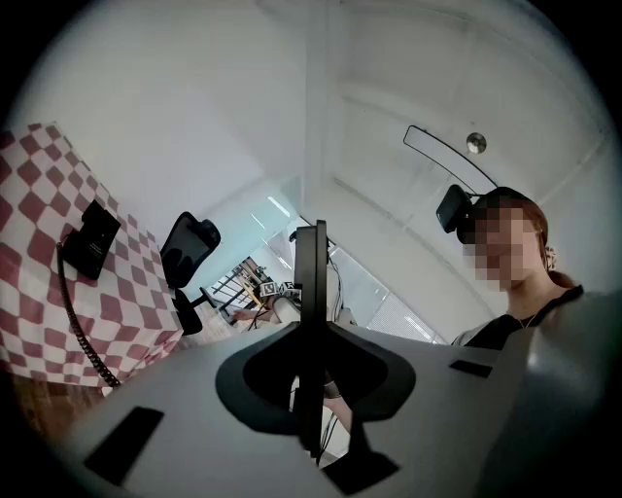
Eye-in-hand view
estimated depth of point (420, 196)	2.0 m.
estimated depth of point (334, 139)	2.2 m.
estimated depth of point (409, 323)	2.2 m.
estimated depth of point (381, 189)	2.5 m.
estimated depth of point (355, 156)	2.4 m.
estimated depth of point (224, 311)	2.7 m.
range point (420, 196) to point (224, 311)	4.3 m.
